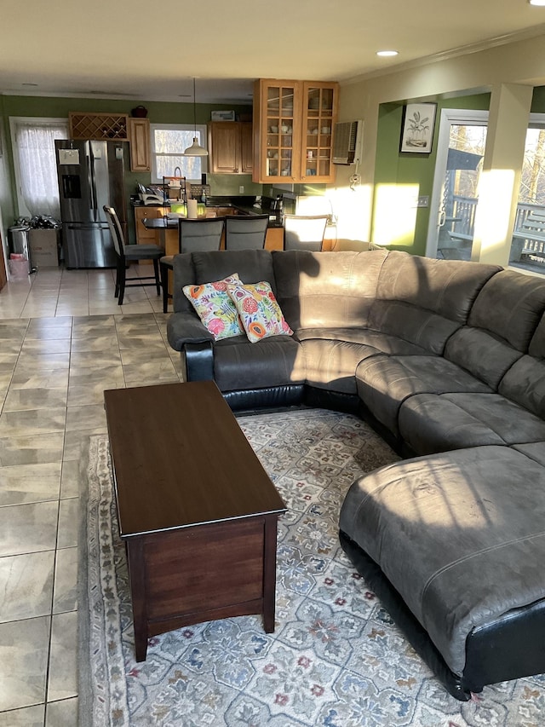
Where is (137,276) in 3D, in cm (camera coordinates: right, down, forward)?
(-187, -121, 832)

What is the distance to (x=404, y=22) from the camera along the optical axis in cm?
365

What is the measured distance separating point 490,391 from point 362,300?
1.37 meters

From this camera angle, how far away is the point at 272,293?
4.35 metres

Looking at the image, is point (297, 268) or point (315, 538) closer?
point (315, 538)

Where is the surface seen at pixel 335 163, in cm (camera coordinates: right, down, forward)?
(71, -227, 680)

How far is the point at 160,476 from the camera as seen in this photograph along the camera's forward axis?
2234 mm

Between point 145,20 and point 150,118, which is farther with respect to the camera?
point 150,118

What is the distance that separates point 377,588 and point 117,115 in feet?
28.3

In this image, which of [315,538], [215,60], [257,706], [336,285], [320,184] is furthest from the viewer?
[320,184]

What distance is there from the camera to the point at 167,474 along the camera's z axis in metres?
2.25

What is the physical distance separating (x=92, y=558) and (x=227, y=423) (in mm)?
806

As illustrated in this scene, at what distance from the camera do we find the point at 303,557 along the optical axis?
2.59m

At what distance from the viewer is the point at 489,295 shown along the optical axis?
356 centimetres

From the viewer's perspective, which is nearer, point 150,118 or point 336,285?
point 336,285

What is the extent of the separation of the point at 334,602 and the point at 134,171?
842 centimetres

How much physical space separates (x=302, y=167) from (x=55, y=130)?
4.52 m

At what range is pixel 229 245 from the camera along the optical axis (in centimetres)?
593

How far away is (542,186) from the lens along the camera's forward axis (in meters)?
6.79

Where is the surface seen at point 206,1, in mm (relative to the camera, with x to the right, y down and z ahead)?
(-354, -1940, 3213)

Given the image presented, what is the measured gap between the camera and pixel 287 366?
12.7 ft

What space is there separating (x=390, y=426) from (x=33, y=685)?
2099 millimetres

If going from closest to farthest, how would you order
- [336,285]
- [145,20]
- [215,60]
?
1. [145,20]
2. [336,285]
3. [215,60]
